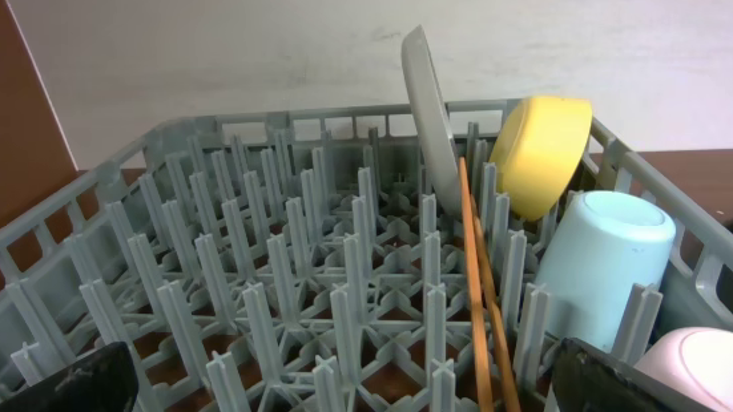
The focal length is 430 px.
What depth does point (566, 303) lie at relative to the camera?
28.5cm

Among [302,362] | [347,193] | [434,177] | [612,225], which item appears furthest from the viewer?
[347,193]

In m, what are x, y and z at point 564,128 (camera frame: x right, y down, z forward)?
(0.160, -0.063, 0.356)

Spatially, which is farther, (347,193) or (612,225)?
(347,193)

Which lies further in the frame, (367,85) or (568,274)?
(367,85)

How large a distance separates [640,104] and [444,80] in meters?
0.252

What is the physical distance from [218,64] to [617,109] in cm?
53.8

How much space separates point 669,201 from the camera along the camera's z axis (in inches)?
11.76

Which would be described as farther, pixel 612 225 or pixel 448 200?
pixel 448 200

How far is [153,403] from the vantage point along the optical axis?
0.834 ft

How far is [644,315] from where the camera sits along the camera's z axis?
23.9 cm

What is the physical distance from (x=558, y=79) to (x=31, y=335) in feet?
2.012

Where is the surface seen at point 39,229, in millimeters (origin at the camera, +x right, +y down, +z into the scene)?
(-260, 18, 328)

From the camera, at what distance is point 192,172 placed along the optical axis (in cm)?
54.2

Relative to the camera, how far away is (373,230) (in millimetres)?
417

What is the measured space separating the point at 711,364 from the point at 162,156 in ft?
1.670

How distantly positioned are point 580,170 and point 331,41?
33.9 centimetres

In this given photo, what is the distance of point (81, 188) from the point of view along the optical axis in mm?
367

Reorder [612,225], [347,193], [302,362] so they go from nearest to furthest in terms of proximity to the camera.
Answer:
[612,225]
[302,362]
[347,193]

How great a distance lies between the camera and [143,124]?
649 mm

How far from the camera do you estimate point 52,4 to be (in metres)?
0.571

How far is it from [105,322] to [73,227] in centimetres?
11.7

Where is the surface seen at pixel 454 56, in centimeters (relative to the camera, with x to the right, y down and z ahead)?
(11.2, -19.2, 56.1)
